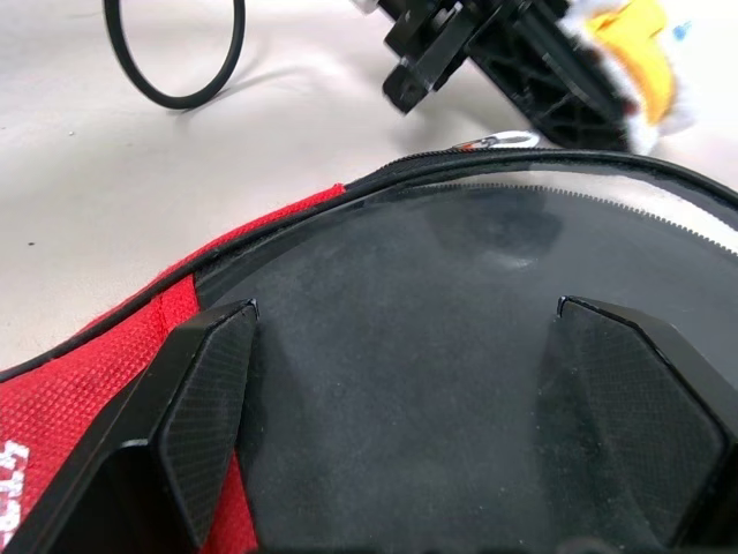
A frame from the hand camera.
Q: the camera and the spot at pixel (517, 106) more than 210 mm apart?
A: no
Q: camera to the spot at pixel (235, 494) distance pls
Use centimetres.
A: The spot at pixel (235, 494) sits about 8.1 cm away.
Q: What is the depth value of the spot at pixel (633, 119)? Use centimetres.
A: 14.5 cm.
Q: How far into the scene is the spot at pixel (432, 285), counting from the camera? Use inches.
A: Maybe 4.6 in.
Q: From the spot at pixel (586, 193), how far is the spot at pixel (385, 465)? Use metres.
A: That's roughly 0.106 m.
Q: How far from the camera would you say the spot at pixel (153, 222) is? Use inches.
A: Close to 5.5 in.
